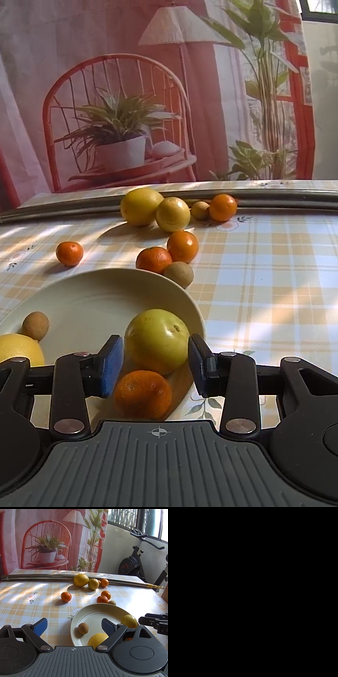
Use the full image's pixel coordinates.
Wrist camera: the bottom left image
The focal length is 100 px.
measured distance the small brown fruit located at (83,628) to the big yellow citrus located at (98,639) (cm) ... 5.2
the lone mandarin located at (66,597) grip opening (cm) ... 3.4
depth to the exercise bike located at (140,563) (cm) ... 95.5
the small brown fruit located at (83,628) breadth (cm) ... 2.6
